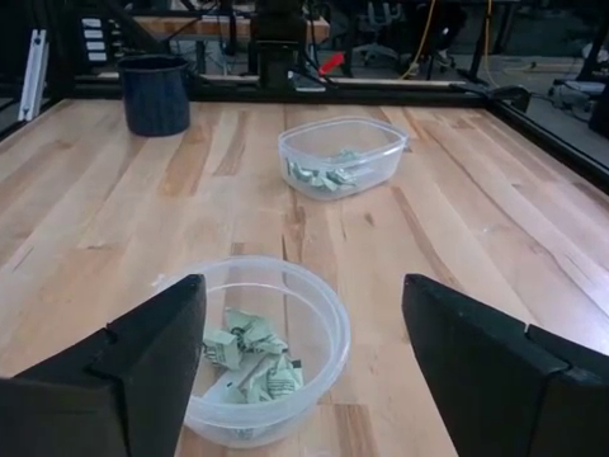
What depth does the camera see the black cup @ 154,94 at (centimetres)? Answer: Approx. 51.4 centimetres.
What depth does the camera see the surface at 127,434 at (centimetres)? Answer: Approx. 5.9 centimetres.
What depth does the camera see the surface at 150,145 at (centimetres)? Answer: Approx. 51.8 centimetres.
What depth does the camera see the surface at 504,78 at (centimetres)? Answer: Approx. 391.3 centimetres.
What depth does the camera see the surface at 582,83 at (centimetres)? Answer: Approx. 363.3 centimetres.
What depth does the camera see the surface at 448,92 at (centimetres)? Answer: Approx. 75.0 centimetres.
